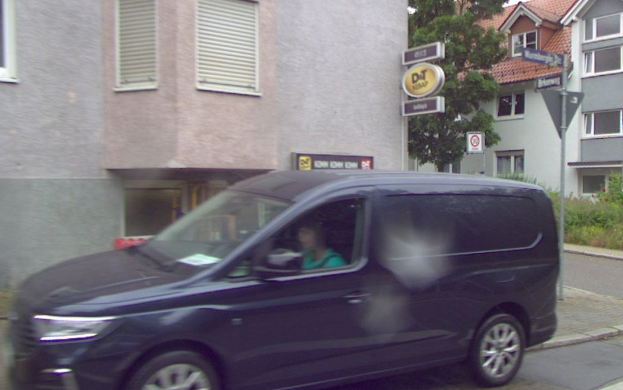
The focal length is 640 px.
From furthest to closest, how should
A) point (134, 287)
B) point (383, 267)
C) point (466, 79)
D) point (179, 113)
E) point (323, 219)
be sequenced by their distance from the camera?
point (466, 79)
point (179, 113)
point (323, 219)
point (383, 267)
point (134, 287)

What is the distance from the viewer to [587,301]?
9.78 metres

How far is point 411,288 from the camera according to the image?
16.6 feet

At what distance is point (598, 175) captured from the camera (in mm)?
27676

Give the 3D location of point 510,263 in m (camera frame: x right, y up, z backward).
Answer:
(1.76, -0.58, -5.63)

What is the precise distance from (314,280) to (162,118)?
5.39 meters

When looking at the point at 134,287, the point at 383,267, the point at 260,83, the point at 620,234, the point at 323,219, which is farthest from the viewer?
the point at 620,234

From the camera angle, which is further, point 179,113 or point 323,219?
point 179,113

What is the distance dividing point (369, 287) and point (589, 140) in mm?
25821

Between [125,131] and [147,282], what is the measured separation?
5660 millimetres

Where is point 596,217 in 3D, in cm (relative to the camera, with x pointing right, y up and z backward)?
(877, -67, -1952)

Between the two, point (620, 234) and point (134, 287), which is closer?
point (134, 287)

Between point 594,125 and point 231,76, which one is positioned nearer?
point 231,76

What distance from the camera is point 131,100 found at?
31.0 ft

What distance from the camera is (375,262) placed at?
483 centimetres

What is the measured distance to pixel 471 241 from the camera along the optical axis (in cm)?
542

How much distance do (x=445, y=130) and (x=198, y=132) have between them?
65.7ft

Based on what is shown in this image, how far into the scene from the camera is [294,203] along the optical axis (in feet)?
15.1

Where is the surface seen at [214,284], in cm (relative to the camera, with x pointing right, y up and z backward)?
(-63, -56, -417)

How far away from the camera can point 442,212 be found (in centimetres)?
526

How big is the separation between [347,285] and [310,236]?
63cm

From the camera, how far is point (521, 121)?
3001cm

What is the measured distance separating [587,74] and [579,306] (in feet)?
68.9
